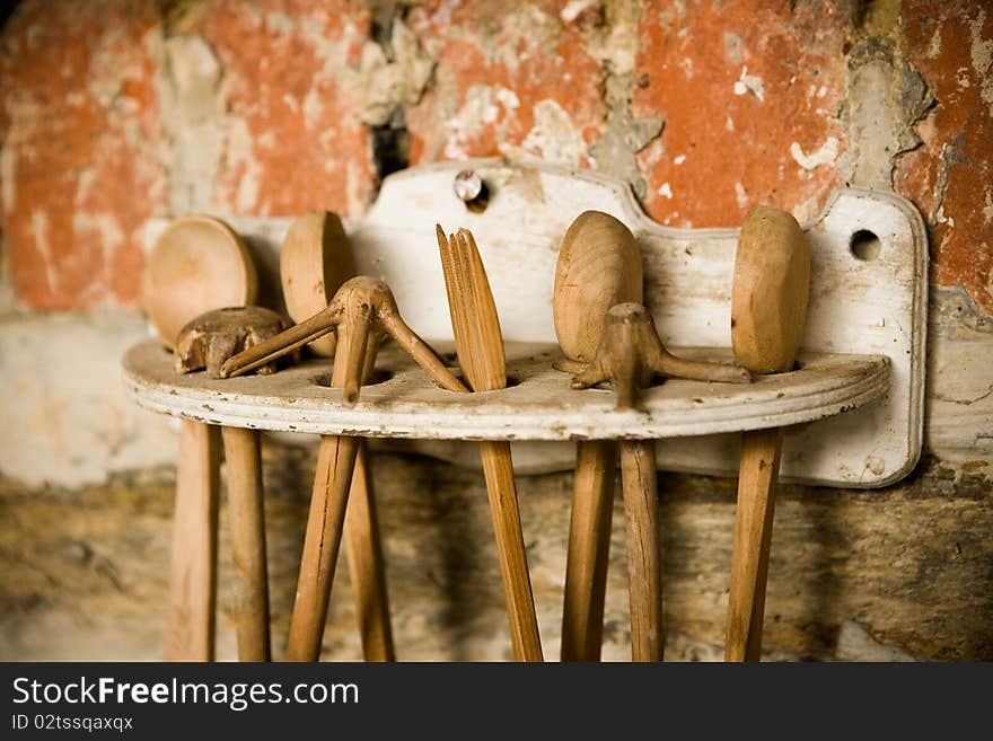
[request] I want to know how far the wooden handle near x=327, y=509 is from the utensil handle near x=248, y=543.
a: 18 centimeters
b: 38 centimeters
c: 8 centimeters
[reply] c
[request] Tell me how far into the scene the wooden handle near x=327, y=509 sits, measured from the camera.
a: 43 centimeters
b: 140 centimeters
c: 77 centimeters
[reply] c
[request] Quick check: the utensil handle near x=248, y=543 wider than 4 centimeters?
a: Yes
b: No
[reply] b
